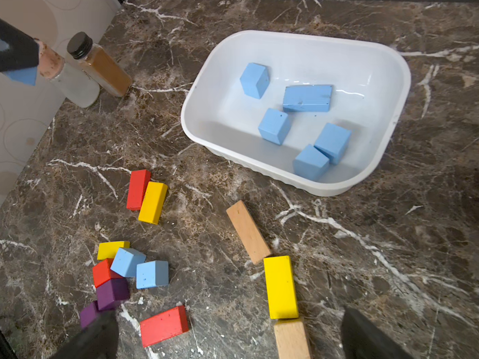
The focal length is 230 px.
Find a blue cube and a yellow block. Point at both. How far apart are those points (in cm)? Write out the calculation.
Blue cube: at (255, 80), depth ≈ 32.5 cm
Yellow block: at (282, 303), depth ≈ 24.8 cm
Gap across the image ≈ 26.2 cm
Depth gap = 32.5 - 24.8 = 7.7 cm
Total distance = √(gap across the image² + depth gap²) = √(26.2² + 7.7²) = 27.3 cm
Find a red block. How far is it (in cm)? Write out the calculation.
Position in the image: (167, 324)
Edge pixels: (141, 334), (186, 317)
Span in pixels = √((186 - 141)² + (334 - 317)²) = 48 px
Real span ≈ 6.4 cm
Depth = focal length · real span / span in pixels = 230 · 6.4 / 48 = 30.7 cm
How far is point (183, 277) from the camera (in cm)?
31.2
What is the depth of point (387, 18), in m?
0.319
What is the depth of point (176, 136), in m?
0.390
